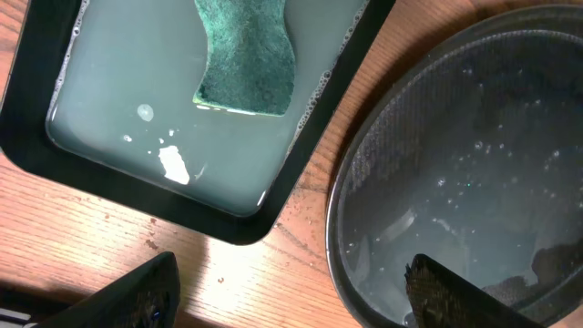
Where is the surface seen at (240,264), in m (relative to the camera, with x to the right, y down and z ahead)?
(-0.051, 0.094, 0.281)

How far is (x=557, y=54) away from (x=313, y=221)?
0.852 ft

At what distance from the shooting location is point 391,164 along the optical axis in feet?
0.88

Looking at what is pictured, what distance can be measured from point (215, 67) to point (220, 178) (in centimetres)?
9.1

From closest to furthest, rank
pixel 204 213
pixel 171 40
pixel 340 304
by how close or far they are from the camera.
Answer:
pixel 171 40 < pixel 204 213 < pixel 340 304

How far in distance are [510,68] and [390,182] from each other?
0.14 metres

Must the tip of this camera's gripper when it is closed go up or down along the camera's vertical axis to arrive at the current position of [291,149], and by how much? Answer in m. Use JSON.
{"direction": "up", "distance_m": 0.047}

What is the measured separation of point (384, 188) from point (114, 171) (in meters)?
0.23

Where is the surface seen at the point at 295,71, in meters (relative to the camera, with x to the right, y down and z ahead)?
(0.001, -0.072, 0.228)

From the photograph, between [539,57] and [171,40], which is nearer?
[171,40]

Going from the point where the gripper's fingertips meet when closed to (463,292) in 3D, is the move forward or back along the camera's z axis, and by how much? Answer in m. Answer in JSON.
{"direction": "back", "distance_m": 0.027}

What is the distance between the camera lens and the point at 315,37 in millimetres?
223

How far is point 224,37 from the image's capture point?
19.6 centimetres

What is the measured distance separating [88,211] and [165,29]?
161 millimetres

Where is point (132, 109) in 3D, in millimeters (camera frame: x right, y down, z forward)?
(-121, -42, 221)

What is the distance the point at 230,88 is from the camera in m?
0.20

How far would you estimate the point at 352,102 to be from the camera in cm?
24.6

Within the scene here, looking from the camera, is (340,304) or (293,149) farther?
(340,304)

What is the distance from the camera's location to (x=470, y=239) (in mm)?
307

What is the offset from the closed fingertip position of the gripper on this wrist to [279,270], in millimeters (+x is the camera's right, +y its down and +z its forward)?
(-14, 68, 194)

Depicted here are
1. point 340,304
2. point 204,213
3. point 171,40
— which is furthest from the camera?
point 340,304

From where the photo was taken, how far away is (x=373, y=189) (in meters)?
0.27

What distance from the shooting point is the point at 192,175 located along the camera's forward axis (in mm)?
243

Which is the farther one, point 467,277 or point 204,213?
point 467,277

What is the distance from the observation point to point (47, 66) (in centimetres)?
19.9

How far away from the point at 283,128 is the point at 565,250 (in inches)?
13.78

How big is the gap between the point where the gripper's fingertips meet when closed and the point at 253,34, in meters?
0.16
